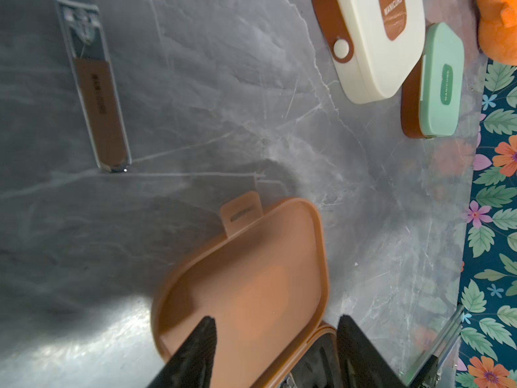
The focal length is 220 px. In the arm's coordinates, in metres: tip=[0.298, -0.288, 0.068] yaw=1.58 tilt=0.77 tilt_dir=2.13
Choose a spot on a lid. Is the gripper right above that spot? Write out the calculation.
Lid: at (442, 58)
Where the gripper would land: (235, 290)
Offset right in the image ≈ 0.245 m
Offset up in the image ≈ 0.181 m
Image right, in the arm's axes = (cos(yaw), sin(yaw)) = (cos(1.58), sin(1.58)) = (-0.009, 1.000)
Image up, in the arm's axes = (-sin(yaw), cos(yaw)) = (-1.000, -0.009)
Move = offset right · image right + offset up · image up = 0.245 · (-0.009, 1.000) + 0.181 · (-1.000, -0.009) = (-0.183, 0.243) m
Target = tip + move = (0.298, -0.288) + (-0.183, 0.243) = (0.115, -0.045) m
Distance to move = √((-0.183)² + 0.243²) = 0.304 m
Lined up (within 0.02 m)? 0.304 ≥ 0.02, so no
